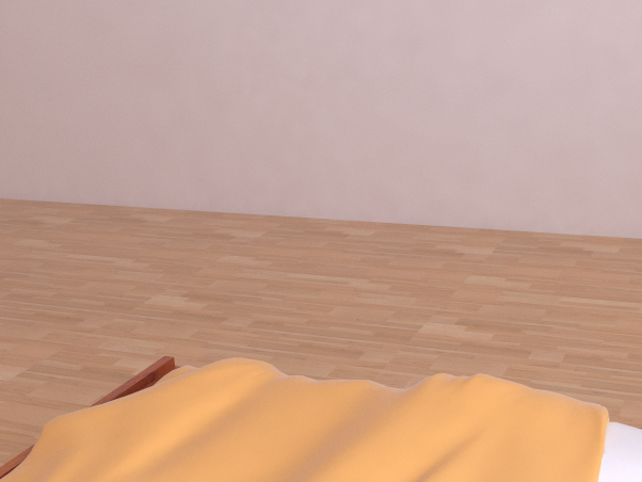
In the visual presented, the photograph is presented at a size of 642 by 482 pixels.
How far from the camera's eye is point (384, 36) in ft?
10.1

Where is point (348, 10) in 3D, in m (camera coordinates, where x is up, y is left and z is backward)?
(0.77, -0.09, -3.11)

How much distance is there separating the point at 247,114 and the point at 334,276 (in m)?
0.89

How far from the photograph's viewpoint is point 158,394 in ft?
4.35

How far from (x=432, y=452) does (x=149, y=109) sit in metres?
2.69

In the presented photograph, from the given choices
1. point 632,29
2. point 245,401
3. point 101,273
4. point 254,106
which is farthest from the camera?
point 254,106

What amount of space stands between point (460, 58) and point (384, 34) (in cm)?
27

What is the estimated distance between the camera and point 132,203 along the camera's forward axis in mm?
3746

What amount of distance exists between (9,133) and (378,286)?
197cm

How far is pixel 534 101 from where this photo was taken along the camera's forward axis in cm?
292

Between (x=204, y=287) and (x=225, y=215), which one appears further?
(x=225, y=215)

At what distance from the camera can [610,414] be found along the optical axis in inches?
72.7

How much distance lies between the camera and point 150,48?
11.5ft

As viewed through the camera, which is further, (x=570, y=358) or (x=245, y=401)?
(x=570, y=358)

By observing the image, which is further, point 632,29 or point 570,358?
point 632,29

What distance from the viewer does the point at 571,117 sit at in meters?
2.88

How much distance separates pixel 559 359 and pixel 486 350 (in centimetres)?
17

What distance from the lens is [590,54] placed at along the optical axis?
9.18ft

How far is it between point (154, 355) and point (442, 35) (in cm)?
139

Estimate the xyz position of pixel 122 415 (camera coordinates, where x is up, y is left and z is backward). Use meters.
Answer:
(-0.23, 0.26, -1.29)

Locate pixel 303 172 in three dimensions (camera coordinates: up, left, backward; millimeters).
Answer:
(245, 61, -3368)

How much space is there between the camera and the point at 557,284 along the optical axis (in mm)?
2568

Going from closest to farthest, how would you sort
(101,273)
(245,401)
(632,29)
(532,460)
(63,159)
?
(532,460) → (245,401) → (632,29) → (101,273) → (63,159)
